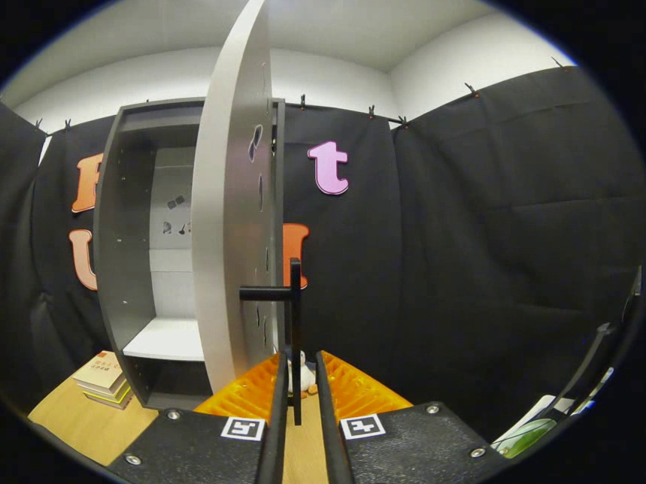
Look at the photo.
Input: How far would I have to move to get from the grey shoe cabinet at (130, 258) to the white shelf at (167, 340) in a straight line in millimeters? A rough figure will do. Number only.
Output: 238
Input: Say the depth of the white shelf at (167, 340). (Unit: millimeters) A rough figure will do. Number only.
Output: 408
Input: Check whether the distance from the camera to the grey shoe cabinet at (130, 258) exceeds 800 mm. Yes or no?
Output: no
Input: Figure out whether the surface at (153, 394) or the surface at (338, 134) is nearer the camera.
Output: surface at (153, 394)
Input: how far away is the surface at (350, 297) from the camera in this shot
(Unit: millimeters) A rough figure will do. Number only.
Output: 1059
Input: The surface at (179, 325) or the surface at (340, 249), which one's closer?
Output: surface at (179, 325)
Input: Looking at this photo, what's the depth of the surface at (321, 238) in millimeters? A rough figure will do. Number only.
Output: 1037
